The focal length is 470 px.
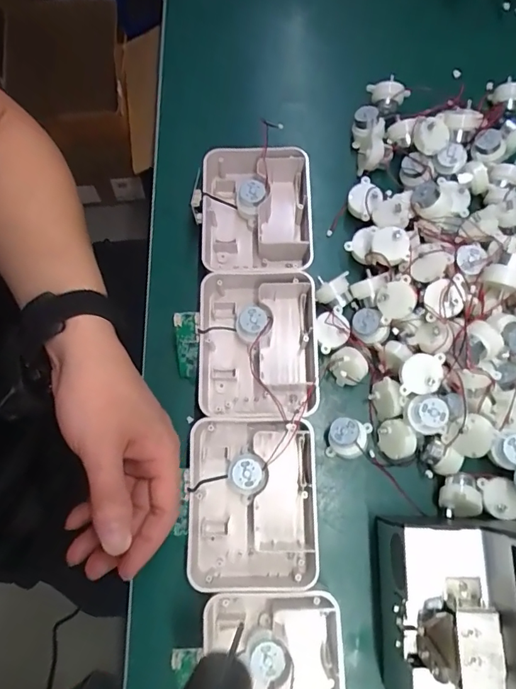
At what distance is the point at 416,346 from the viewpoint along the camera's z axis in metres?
0.399

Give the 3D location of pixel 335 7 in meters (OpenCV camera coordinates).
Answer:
(0.120, -0.526, 0.736)

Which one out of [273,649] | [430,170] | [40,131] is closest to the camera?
[273,649]

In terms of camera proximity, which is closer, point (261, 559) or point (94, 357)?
point (94, 357)

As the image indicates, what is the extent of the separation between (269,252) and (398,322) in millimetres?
134

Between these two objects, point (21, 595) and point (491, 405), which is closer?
point (491, 405)

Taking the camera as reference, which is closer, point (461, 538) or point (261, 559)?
point (461, 538)

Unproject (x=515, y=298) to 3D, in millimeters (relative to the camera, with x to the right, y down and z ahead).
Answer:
(219, -39, 401)

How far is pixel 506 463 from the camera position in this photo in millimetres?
375

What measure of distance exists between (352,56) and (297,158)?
18.33 inches

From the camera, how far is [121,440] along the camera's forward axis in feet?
0.926

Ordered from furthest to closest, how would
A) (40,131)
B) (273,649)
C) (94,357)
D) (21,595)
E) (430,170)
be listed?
(21,595) > (430,170) > (40,131) > (273,649) > (94,357)

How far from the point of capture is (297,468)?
1.310 ft

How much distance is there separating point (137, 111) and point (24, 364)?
97.3 cm

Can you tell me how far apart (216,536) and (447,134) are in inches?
16.72

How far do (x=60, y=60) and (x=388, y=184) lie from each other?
1086 millimetres

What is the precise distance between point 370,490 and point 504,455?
0.110 metres

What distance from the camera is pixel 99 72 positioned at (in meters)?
1.121

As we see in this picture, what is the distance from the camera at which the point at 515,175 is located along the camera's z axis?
0.449 m

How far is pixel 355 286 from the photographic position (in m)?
0.430

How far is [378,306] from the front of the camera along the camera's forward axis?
16.38 inches

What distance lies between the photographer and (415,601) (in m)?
0.310

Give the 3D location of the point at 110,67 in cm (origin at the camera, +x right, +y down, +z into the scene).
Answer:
(-34.4, -64.6, 109.8)
